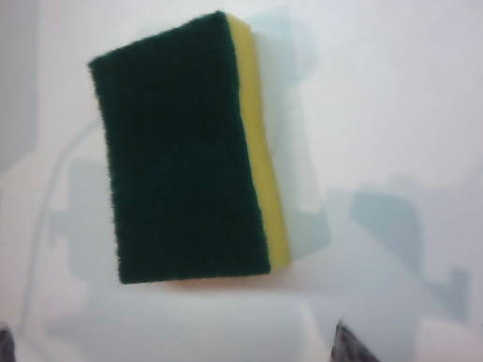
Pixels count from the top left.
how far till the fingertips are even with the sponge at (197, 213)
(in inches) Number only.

3.0

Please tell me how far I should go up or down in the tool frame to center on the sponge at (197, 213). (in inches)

1.1 down

